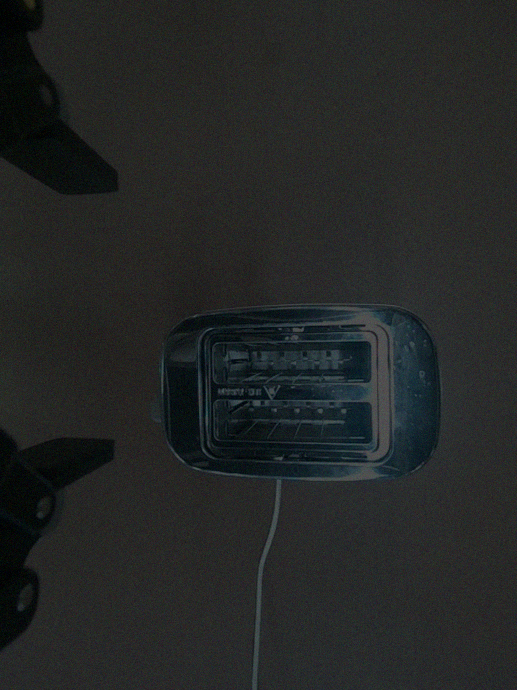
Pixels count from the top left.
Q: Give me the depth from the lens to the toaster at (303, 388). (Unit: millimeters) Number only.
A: 371
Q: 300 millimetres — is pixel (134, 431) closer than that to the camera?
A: no
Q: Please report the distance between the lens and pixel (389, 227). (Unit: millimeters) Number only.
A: 525
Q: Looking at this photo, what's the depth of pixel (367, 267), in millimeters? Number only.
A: 530
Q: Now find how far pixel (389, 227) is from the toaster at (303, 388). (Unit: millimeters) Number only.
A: 274
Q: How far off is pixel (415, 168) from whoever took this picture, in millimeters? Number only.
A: 519
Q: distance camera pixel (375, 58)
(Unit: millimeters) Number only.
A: 527
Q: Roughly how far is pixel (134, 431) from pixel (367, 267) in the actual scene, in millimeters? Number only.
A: 390
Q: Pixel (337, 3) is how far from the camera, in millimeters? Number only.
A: 534
